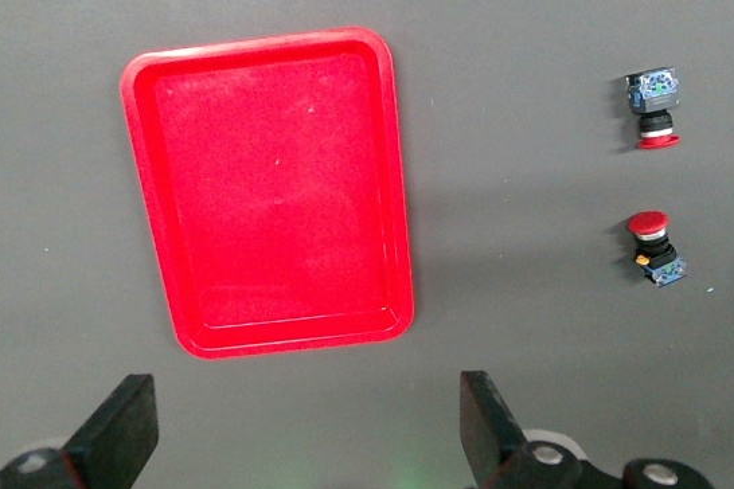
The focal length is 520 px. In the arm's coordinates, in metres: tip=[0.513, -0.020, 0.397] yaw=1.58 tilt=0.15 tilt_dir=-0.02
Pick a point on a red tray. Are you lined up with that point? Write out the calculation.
Red tray: pixel (273, 191)
Going straight down, the gripper lands at: (333, 178)
Gap right in the picture ≈ -0.065 m
Gap up in the picture ≈ -0.012 m
Picture right, in the arm's axes = (cos(yaw), sin(yaw)) = (cos(1.58), sin(1.58)) = (-0.009, 1.000)
Picture up, in the arm's axes = (-sin(yaw), cos(yaw)) = (-1.000, -0.009)
Move = gap right × picture right + gap up × picture up = -0.065 × (-0.009, 1.000) + (-0.012) × (-1.000, -0.009) = (0.013, -0.065) m
Target = tip + move = (0.513, -0.020) + (0.013, -0.065) = (0.526, -0.085) m
Distance to move = √(0.013² + (-0.065)²) = 0.066 m
Lined up (within 0.02 m)? 0.066 ≥ 0.02, so no
